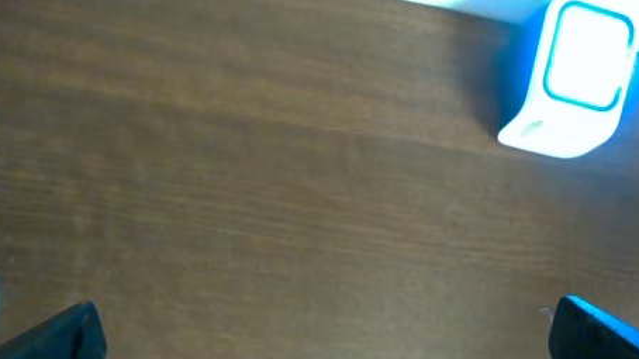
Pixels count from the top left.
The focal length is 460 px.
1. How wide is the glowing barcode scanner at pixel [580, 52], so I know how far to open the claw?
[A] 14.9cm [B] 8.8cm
[B]
